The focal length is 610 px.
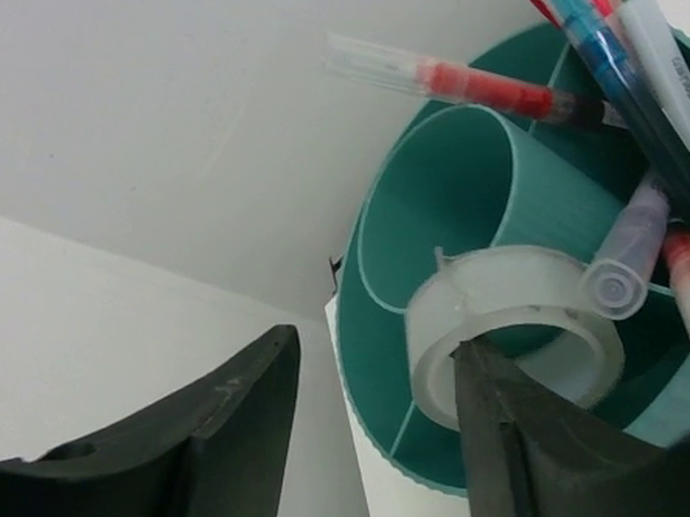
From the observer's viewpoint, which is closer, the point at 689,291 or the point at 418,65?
the point at 689,291

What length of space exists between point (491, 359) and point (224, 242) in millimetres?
372

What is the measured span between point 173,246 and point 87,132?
104mm

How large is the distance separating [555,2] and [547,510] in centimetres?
14.6

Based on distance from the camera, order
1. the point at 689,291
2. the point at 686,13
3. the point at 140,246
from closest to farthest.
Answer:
the point at 689,291, the point at 686,13, the point at 140,246

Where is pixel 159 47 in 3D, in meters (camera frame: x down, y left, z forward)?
(-0.121, 0.106, 0.361)

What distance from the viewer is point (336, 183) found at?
1.450 ft

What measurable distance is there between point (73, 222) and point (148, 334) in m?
0.093

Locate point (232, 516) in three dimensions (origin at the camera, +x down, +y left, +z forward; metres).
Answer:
(0.040, 0.018, 0.095)

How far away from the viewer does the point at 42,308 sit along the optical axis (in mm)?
395

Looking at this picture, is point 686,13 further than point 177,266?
No

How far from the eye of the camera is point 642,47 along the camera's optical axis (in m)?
0.153

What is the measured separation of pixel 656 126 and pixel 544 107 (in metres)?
0.034

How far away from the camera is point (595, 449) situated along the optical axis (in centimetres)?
7.1

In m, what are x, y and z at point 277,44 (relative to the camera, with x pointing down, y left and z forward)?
(-0.127, 0.039, 0.367)

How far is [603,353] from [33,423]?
313mm

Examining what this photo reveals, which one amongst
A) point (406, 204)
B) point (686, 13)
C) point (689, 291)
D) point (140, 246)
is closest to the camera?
point (689, 291)

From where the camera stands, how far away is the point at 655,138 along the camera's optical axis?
0.151 m

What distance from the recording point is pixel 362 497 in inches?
17.13

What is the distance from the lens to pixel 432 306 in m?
0.145

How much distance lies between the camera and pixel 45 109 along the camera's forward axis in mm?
378

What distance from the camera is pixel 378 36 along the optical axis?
371 millimetres

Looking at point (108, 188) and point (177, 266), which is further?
point (177, 266)
